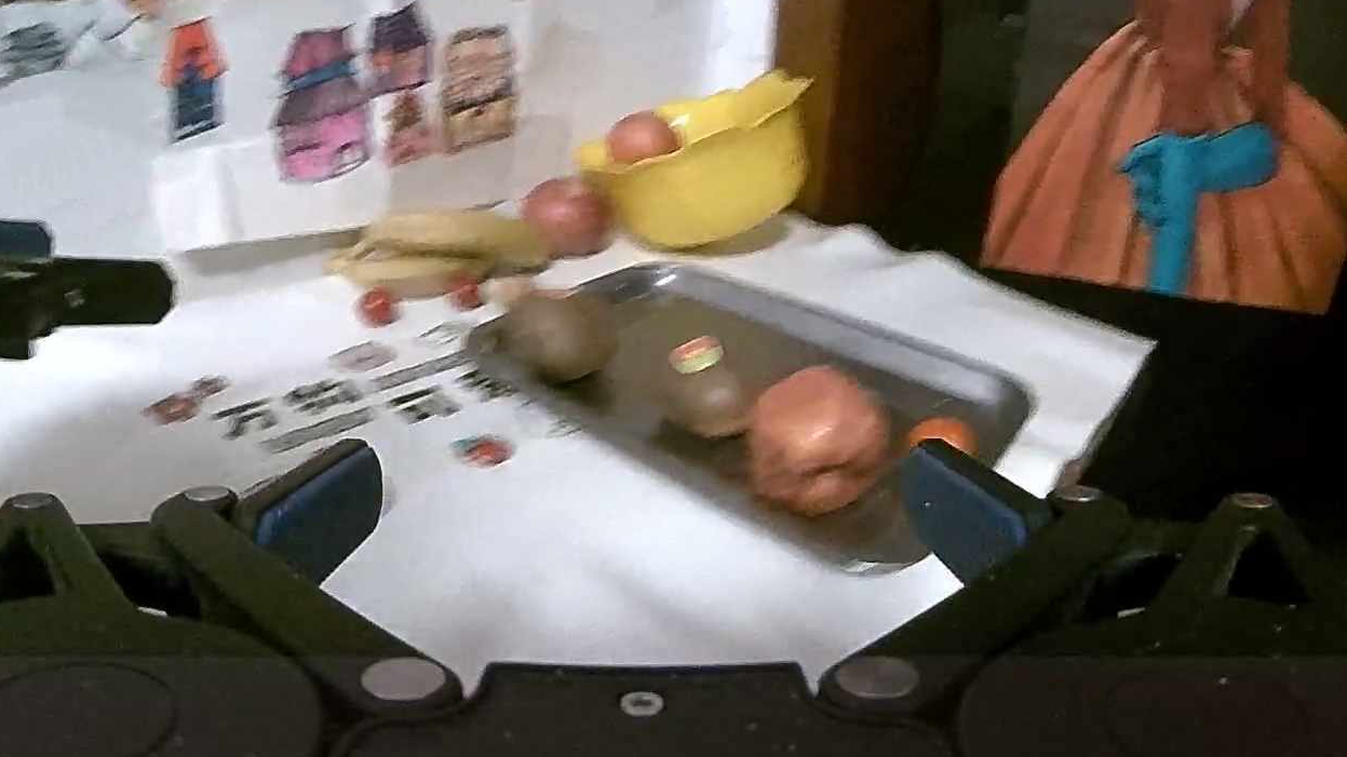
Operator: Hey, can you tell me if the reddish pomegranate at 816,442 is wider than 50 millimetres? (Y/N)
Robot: Y
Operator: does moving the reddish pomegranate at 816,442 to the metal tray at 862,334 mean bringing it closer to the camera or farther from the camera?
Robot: farther
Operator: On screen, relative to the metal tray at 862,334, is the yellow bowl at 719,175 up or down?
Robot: up
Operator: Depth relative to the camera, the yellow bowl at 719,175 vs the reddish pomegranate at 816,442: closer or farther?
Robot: farther
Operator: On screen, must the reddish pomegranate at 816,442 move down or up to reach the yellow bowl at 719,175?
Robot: up
